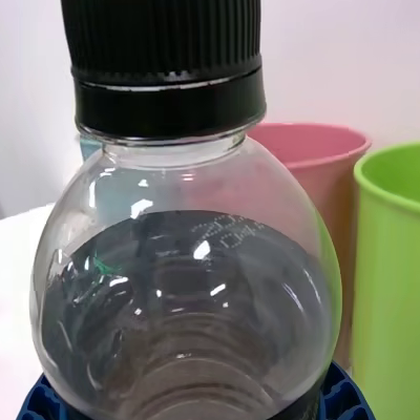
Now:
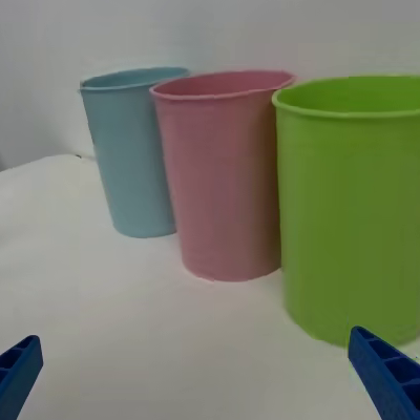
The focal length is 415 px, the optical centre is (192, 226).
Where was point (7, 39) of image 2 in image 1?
[8, 77]
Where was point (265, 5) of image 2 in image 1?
[318, 45]
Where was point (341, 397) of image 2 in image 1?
out of view
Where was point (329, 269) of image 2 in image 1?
out of view
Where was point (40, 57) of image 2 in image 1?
[41, 97]
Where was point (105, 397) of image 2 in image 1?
out of view
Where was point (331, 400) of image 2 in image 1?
out of view
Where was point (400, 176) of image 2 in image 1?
out of view
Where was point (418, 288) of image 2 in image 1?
out of view
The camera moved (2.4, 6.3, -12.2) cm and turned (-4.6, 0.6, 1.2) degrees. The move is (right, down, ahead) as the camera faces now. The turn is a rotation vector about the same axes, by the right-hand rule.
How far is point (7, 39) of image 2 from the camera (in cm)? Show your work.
Same point in image 1: (8, 77)
Lens distortion: small
Without the rotation = (8, 77) rotated by (4.6, -0.6, -1.2) degrees = (-7, 41)
Shift in x = -7 - 7 = -14 px
Pixels from centre = -7 - 192 = -199 px
Depth = (focal length × move right - pixels from centre × move ahead) / shift = (415 × 2.4 - (-199) × (-12.2)) / (-14) = (996 - 2427.8) / (-14) = -1431.8 / (-14) = 102.3 cm
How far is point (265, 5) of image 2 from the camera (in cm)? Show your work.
Same point in image 1: (318, 45)
Lens distortion: small
Without the rotation = (318, 45) rotated by (4.6, -0.6, -1.2) degrees = (314, 2)
Shift in x = 314 - 265 = 49 px
Pixels from centre = 314 - 192 = 122 px
Depth = (focal length × move right - pixels from centre × move ahead) / shift = (415 × 2.4 - 122 × (-12.2)) / 49 = (996 - (-1488.4)) / 49 = 2484.4 / 49 = 50.7 cm
